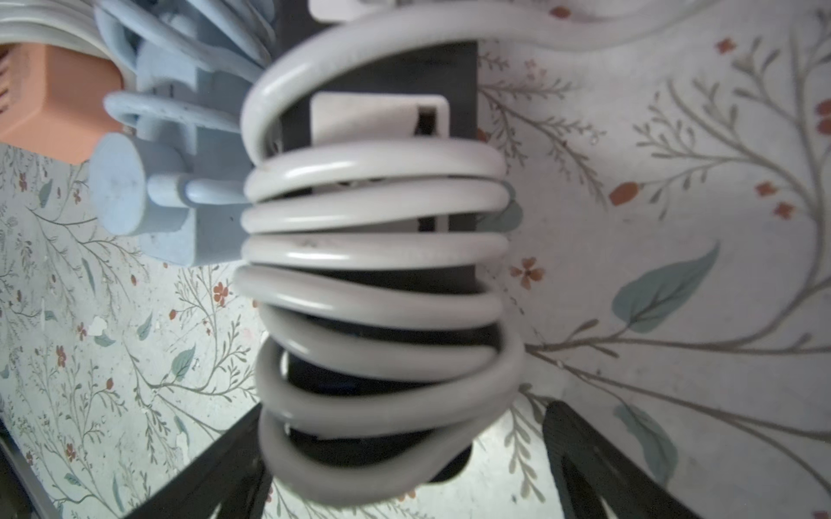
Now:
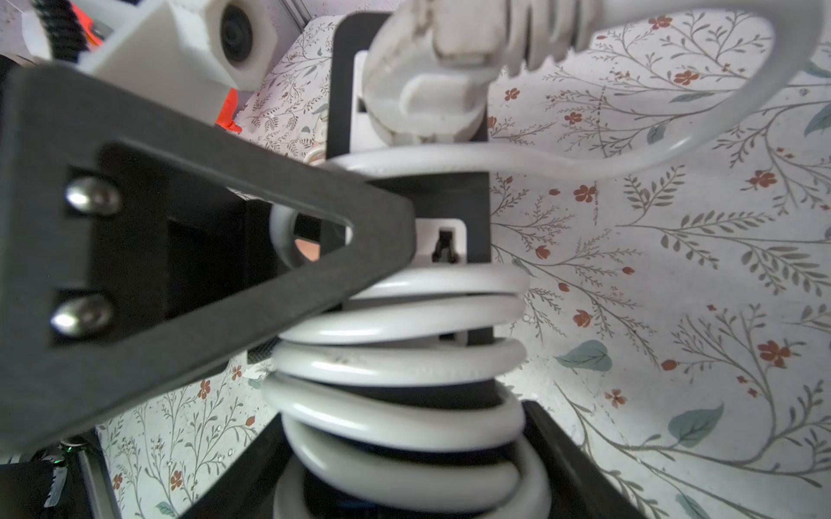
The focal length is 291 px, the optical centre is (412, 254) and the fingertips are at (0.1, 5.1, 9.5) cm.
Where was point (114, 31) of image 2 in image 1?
out of view
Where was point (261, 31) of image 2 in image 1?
out of view
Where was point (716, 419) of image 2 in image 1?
[702, 276]
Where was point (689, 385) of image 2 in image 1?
[658, 223]
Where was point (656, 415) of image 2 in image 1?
[594, 288]
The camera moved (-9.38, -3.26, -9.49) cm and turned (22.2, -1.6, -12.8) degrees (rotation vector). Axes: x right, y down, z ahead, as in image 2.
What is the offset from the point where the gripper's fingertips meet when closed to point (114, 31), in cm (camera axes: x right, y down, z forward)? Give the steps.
In image 1: out of view, so can't triangulate
Depth ≈ 8.3 cm
Right of the camera ≈ -8.6 cm
Down from the camera ≈ -6.0 cm
Offset = (right, down, depth) - fingertips = (-8.6, -6.0, 8.3) - (0.1, 5.1, 9.5) = (-8.7, -11.1, -1.2) cm
Would the fingertips close on that exact spot? no
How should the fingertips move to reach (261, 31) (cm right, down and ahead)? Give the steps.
In image 1: out of view, so can't triangulate
Depth ≈ 10.9 cm
Right of the camera ≈ -5.7 cm
Down from the camera ≈ -7.8 cm
Offset = (right, down, depth) - fingertips = (-5.7, -7.8, 10.9) - (0.1, 5.1, 9.5) = (-5.8, -12.9, 1.4) cm
Would the fingertips close on that exact spot? no
